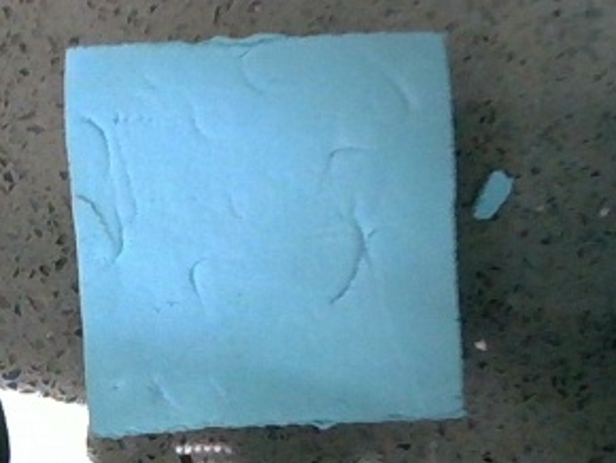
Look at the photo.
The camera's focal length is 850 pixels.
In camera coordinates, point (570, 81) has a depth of 19cm.
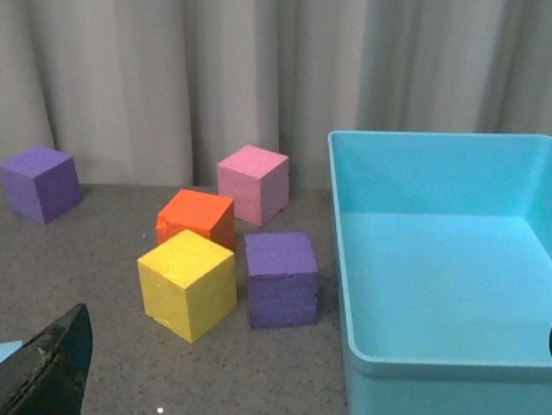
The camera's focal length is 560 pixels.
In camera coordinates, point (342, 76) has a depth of 66cm.
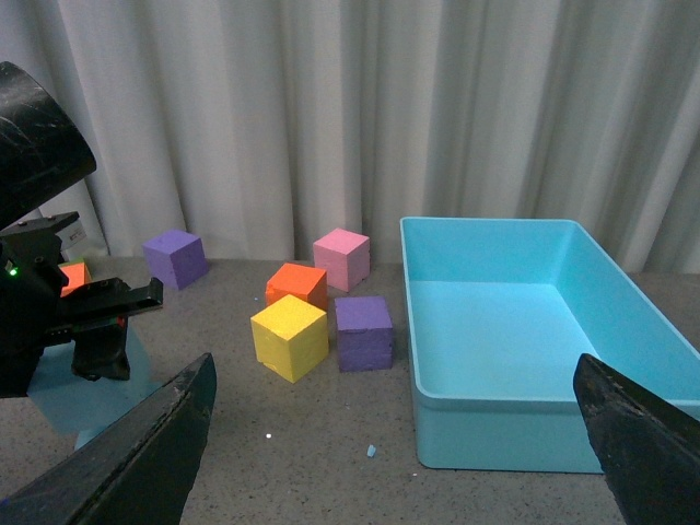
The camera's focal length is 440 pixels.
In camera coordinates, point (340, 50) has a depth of 55cm.
